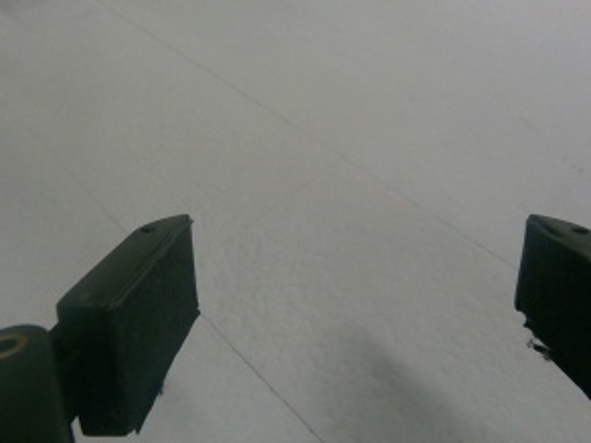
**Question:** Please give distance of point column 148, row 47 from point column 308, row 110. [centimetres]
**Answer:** Point column 308, row 110 lies at a distance from point column 148, row 47 of about 11.1 centimetres.

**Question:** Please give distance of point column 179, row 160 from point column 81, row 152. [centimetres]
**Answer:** Point column 81, row 152 lies at a distance from point column 179, row 160 of about 4.5 centimetres.

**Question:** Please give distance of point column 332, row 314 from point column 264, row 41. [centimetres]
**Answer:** Point column 264, row 41 lies at a distance from point column 332, row 314 of about 18.5 centimetres.

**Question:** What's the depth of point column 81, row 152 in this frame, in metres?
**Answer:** Point column 81, row 152 appears at a camera distance of 0.204 metres.

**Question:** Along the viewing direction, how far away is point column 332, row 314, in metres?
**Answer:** In this image, the depth of point column 332, row 314 is roughly 0.150 metres.

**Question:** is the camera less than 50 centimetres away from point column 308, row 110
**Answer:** yes

